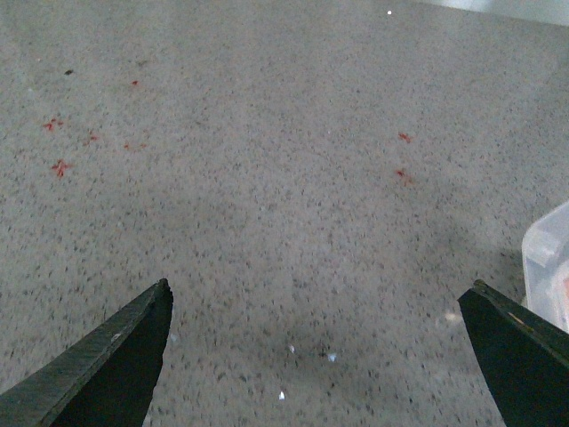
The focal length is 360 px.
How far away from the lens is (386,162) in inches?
10.90

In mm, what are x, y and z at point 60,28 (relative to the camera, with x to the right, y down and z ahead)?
(-236, -202, 372)

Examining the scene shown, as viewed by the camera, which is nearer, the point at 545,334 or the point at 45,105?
the point at 545,334

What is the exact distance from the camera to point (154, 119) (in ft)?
0.954

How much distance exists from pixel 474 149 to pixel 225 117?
20.9 centimetres

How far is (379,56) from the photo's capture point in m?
0.378

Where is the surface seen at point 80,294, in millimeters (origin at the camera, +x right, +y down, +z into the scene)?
(-113, 42, 196)

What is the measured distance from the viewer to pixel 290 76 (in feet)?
1.122

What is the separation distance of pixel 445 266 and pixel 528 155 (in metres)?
0.150

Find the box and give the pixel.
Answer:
[550, 268]

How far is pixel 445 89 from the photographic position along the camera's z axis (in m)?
0.348

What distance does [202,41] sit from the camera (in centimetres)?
37.4

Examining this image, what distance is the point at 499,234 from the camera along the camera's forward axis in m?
0.240

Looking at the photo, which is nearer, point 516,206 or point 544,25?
point 516,206

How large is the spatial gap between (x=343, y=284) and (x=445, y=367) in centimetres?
6.8

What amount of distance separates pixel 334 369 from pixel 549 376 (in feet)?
0.396

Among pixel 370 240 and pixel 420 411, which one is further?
pixel 370 240

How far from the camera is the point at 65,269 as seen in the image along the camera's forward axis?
205mm
